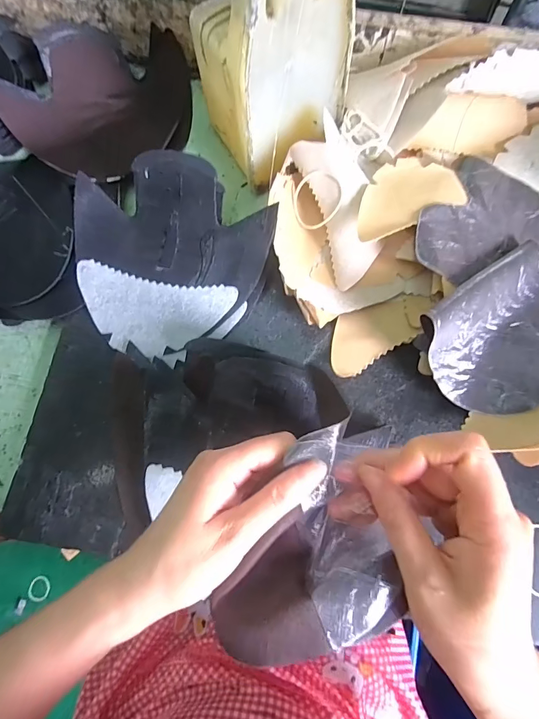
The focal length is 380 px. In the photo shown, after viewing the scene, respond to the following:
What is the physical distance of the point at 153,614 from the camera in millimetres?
196

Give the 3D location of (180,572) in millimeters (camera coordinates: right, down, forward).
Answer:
(-45, 108, 193)

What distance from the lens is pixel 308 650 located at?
0.190 m

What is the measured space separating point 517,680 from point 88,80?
2.013 feet

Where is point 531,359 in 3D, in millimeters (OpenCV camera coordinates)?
(217, 0, 316)

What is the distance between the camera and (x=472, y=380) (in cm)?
31.9

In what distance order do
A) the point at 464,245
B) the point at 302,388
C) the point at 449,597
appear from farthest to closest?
the point at 464,245 → the point at 302,388 → the point at 449,597

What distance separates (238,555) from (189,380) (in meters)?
0.155

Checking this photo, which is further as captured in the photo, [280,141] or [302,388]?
[280,141]

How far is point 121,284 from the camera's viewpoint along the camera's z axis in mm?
360

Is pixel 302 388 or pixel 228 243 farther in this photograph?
pixel 228 243

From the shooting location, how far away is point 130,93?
445mm

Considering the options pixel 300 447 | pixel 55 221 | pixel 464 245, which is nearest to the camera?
pixel 300 447

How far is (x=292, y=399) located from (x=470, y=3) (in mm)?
1601

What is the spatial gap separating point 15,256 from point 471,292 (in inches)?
16.63

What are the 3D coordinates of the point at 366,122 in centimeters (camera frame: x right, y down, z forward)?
(9.9, -24.0, 38.5)

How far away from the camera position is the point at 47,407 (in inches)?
13.51

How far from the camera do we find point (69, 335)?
14.00 inches

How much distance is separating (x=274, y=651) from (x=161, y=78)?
55.6 cm

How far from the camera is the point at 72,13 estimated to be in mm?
428

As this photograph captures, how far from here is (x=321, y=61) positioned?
33.4cm

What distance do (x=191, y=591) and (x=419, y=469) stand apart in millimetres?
133

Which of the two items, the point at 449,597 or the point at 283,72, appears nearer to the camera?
the point at 449,597
